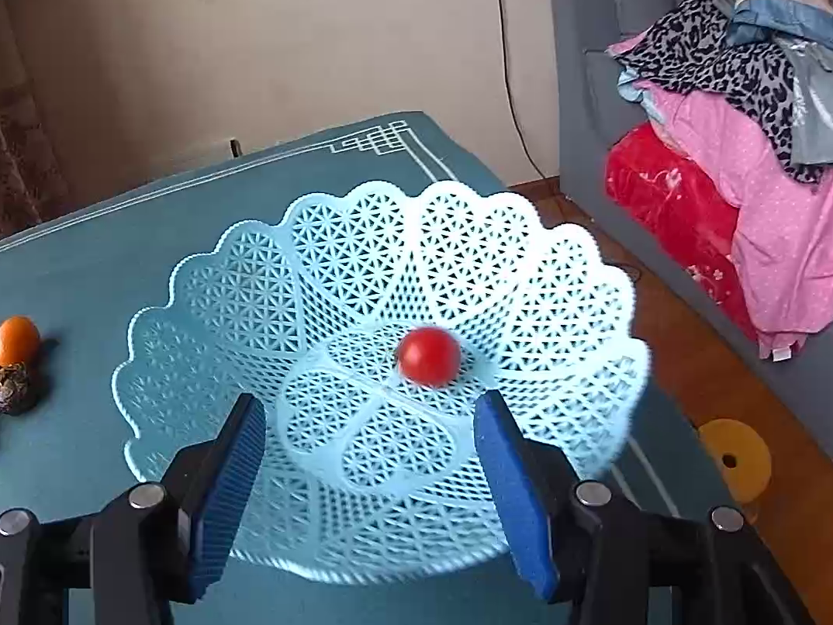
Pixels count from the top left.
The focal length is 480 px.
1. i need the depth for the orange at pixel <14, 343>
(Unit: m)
I'd estimate 0.263 m.
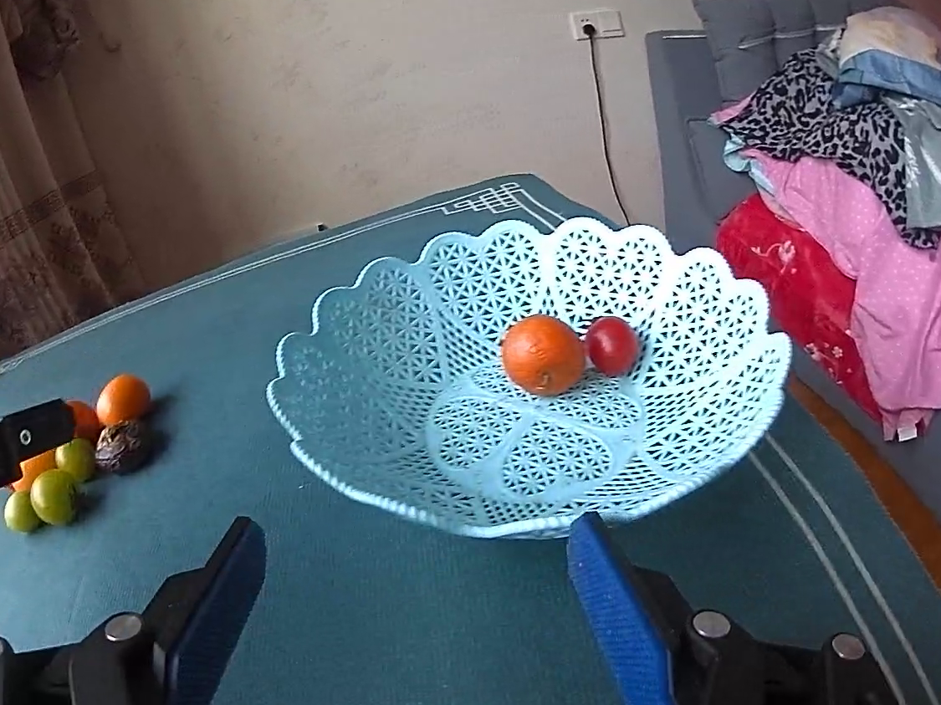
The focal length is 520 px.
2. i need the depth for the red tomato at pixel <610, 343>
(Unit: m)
I'd estimate 0.235 m.
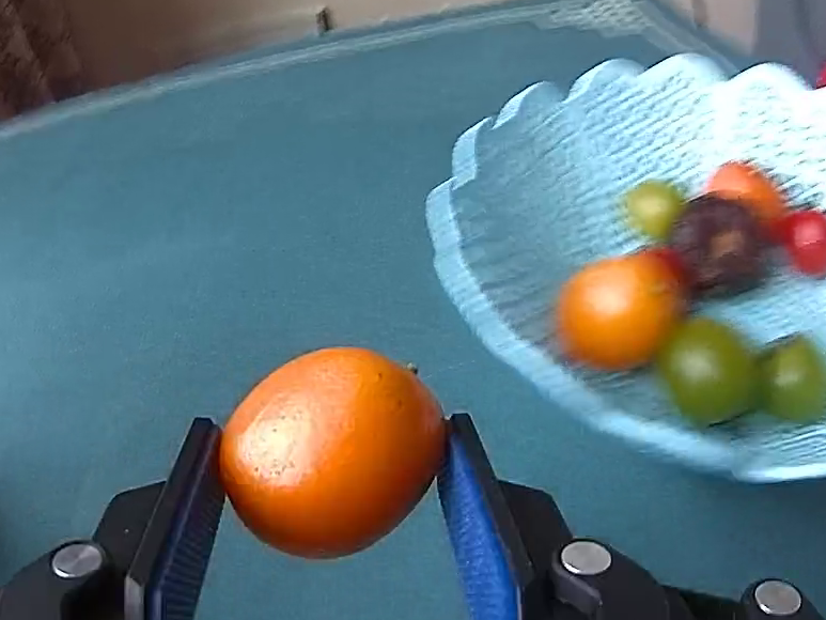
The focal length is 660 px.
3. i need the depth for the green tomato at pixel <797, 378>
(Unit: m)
I'd estimate 0.166 m.
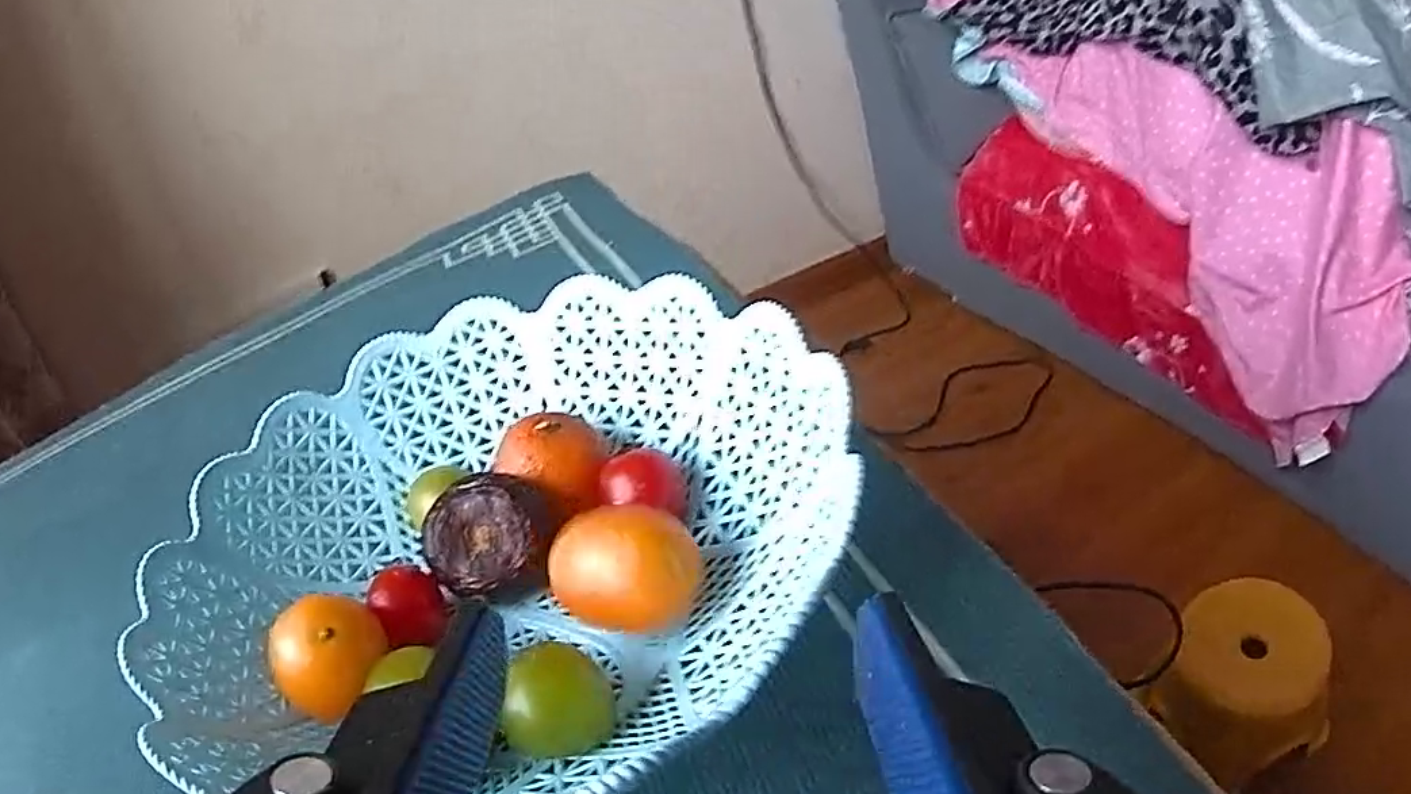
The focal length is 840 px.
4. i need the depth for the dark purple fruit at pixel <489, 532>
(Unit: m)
I'd estimate 0.241 m.
